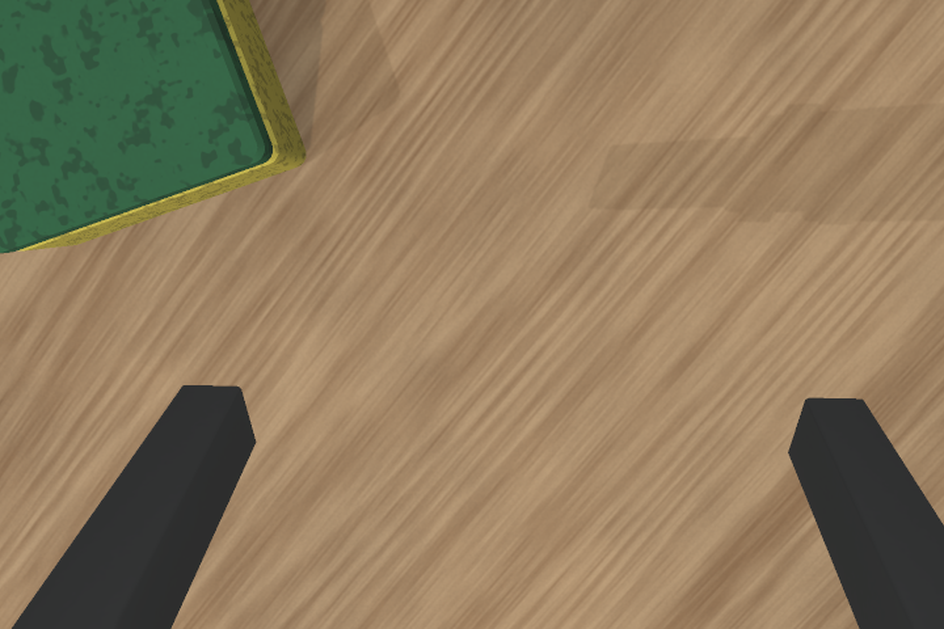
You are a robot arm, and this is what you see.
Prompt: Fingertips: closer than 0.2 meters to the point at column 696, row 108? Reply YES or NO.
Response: YES

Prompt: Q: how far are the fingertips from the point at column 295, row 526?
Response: 0.101 meters

